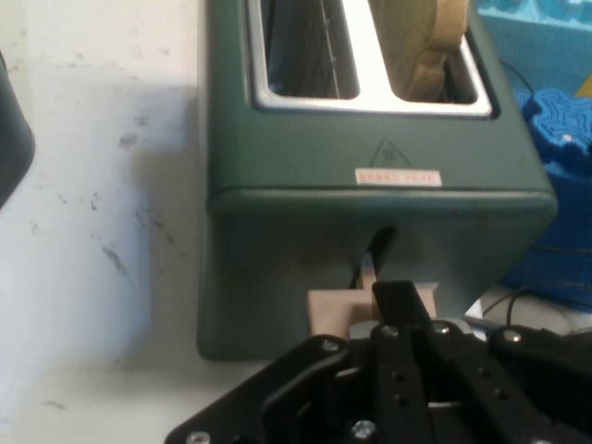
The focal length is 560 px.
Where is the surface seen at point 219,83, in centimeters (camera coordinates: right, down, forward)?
(-2.9, -5.1, 20.9)

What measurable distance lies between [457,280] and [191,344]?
15.0 cm

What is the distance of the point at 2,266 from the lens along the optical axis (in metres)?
0.31

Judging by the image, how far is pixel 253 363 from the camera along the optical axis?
306 mm

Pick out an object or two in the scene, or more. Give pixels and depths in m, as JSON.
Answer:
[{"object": "small pale label", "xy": [397, 177], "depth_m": 0.190}, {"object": "lever", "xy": [339, 314], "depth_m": 0.180}]

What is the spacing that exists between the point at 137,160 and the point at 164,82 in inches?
2.94

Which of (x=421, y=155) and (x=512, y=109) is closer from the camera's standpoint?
(x=421, y=155)

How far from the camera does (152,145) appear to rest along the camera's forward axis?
1.239 ft

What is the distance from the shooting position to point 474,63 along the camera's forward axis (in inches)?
9.18

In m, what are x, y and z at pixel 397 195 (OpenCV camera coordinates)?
(0.034, -0.009, 0.186)

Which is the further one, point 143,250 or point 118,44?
point 118,44

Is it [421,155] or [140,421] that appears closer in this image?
[421,155]

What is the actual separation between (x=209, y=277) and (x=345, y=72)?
0.10 m

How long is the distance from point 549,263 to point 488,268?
0.75 metres

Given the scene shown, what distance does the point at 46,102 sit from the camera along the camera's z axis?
0.38 m

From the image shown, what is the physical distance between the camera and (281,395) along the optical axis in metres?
0.12

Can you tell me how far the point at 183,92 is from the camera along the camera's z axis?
409mm

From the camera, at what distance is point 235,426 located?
10.6 cm
